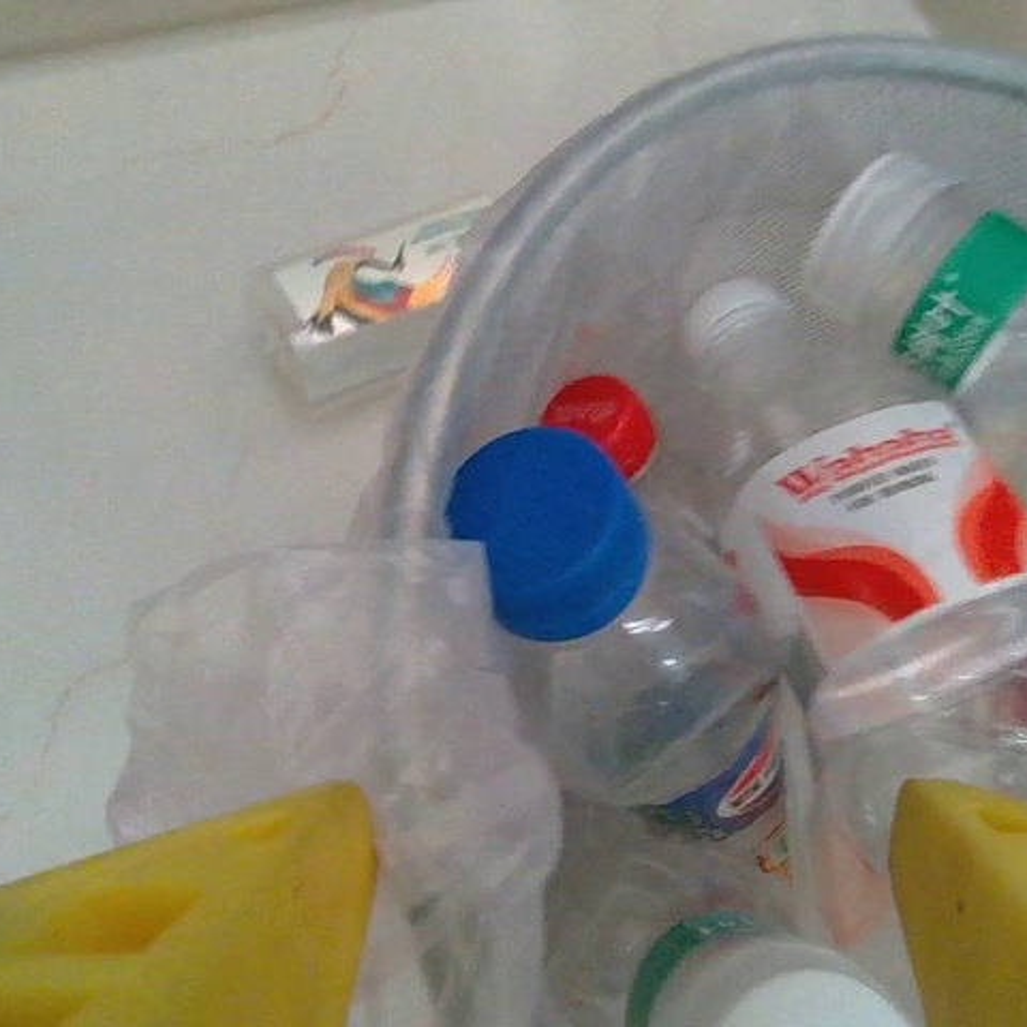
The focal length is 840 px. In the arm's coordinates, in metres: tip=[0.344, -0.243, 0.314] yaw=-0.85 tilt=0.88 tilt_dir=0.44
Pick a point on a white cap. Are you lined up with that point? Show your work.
White cap: at (876, 225)
Going straight down, the gripper lands at: (414, 847)
Gap right in the picture ~ 0.072 m
Gap up in the picture ~ 0.129 m
Picture right, in the arm's axes = (cos(yaw), sin(yaw)) = (cos(-0.85), sin(-0.85)) = (0.660, -0.751)
Picture up, in the arm's axes = (-sin(yaw), cos(yaw)) = (0.751, 0.660)
Move = gap right * picture right + gap up * picture up = 0.072 * (0.660, -0.751) + 0.129 * (0.751, 0.660) = (0.144, 0.031) m
Goal = tip + move = (0.344, -0.243) + (0.144, 0.031) = (0.488, -0.212) m
Length of the move = sqrt(0.144**2 + 0.031**2) = 0.147 m
Lined up (within 0.02 m)? 0.147 >= 0.02, so no
